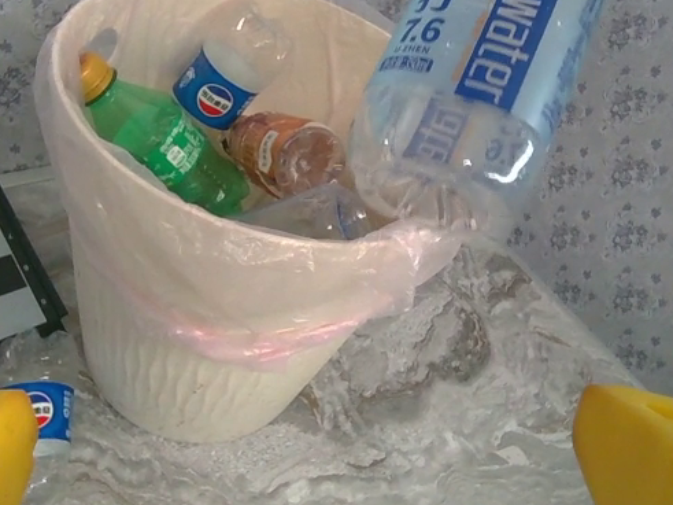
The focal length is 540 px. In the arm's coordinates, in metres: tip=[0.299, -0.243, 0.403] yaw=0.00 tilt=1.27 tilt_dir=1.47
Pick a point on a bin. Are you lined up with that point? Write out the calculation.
Bin: at (210, 314)
Going straight down, the gripper lands: below the image
Offset right in the image ≈ -0.004 m
Offset up in the image ≈ 0.121 m
Image right, in the arm's axes = (cos(yaw), sin(yaw)) = (cos(0.00), sin(0.00)) = (1.000, 0.000)
Image up, in the arm's axes = (-sin(yaw), cos(yaw)) = (0.000, 1.000)
Move = offset right × image right + offset up × image up = -0.004 × (1.000, 0.000) + 0.121 × (0.000, 1.000) = (-0.004, 0.121) m
Target = tip + move = (0.299, -0.243) + (-0.004, 0.121) = (0.295, -0.122) m
Length of the move = √((-0.004)² + 0.121²) = 0.121 m
Lined up (within 0.02 m)? 0.121 ≥ 0.02, so no
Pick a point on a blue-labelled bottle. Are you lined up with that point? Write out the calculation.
Blue-labelled bottle: at (240, 58)
Going straight down, the gripper lands: below the image
Offset right in the image ≈ -0.012 m
Offset up in the image ≈ 0.332 m
Image right, in the arm's axes = (cos(yaw), sin(yaw)) = (cos(0.00), sin(0.00)) = (1.000, 0.000)
Image up, in the arm's axes = (-sin(yaw), cos(yaw)) = (0.000, 1.000)
Move = offset right × image right + offset up × image up = -0.012 × (1.000, 0.000) + 0.332 × (0.000, 1.000) = (-0.012, 0.332) m
Target = tip + move = (0.299, -0.243) + (-0.012, 0.332) = (0.287, 0.089) m
Length of the move = √((-0.012)² + 0.332²) = 0.332 m
Lined up (within 0.02 m)? 0.332 ≥ 0.02, so no
